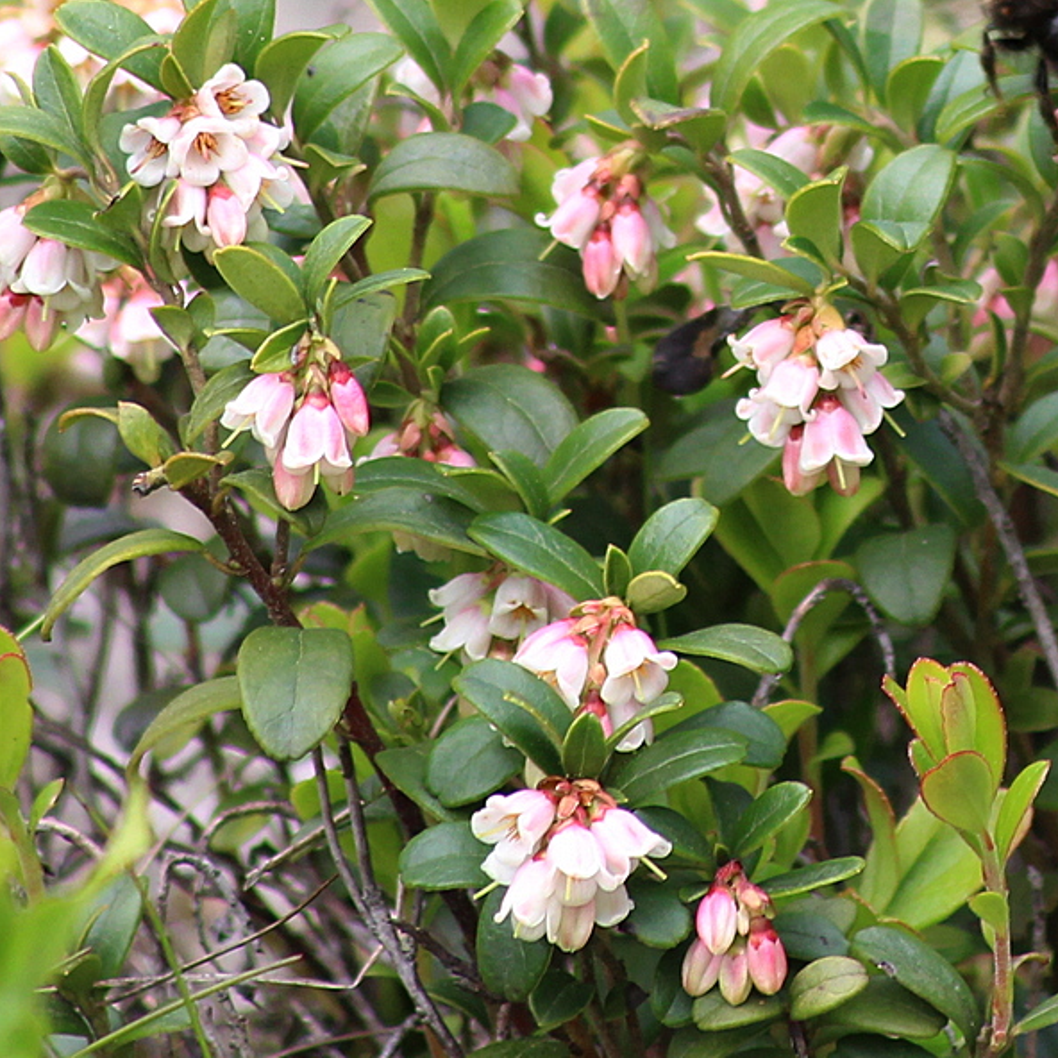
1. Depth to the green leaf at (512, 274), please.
18.7 cm
